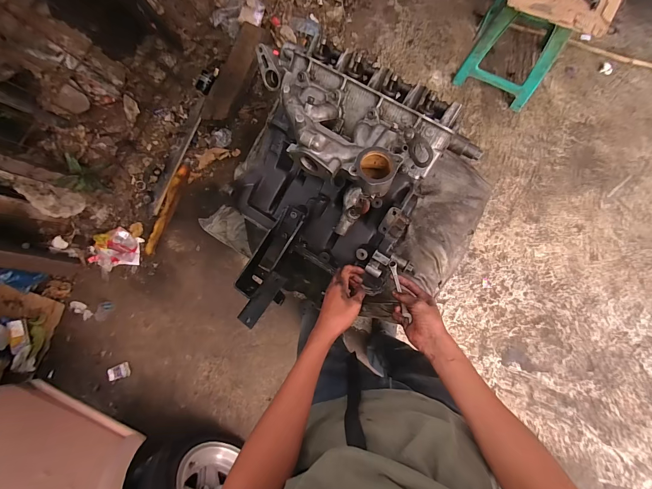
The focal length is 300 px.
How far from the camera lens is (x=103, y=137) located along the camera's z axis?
3.969 ft

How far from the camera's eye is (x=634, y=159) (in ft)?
4.036

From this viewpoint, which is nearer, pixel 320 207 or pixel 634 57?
pixel 320 207

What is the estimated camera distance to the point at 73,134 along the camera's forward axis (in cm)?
114.6

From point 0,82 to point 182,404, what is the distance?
4.222 feet

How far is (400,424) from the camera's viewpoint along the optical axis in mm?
399

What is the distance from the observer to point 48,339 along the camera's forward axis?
1.353m

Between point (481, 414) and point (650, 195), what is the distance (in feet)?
4.683

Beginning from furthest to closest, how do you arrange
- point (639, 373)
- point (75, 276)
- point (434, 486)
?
point (75, 276), point (639, 373), point (434, 486)

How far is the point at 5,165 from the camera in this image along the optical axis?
3.019 ft

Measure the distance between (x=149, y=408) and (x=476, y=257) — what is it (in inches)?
62.07

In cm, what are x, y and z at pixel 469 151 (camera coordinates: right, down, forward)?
(25.4, -16.5, 53.5)

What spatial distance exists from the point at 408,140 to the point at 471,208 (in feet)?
1.143

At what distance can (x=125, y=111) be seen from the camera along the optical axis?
4.023 feet

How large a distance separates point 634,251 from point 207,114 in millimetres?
1830

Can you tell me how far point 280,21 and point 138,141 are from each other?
0.805 meters

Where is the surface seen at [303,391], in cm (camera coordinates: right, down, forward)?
(-3.1, 20.3, 41.6)

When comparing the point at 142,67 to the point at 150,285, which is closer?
the point at 142,67

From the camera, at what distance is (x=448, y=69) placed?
134.8 centimetres

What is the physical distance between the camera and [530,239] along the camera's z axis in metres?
1.256

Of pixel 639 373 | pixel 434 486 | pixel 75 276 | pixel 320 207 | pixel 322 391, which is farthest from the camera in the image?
pixel 75 276

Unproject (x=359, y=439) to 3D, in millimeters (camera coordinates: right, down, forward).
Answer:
(42, 247, 383)

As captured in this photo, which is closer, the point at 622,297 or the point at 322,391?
the point at 322,391
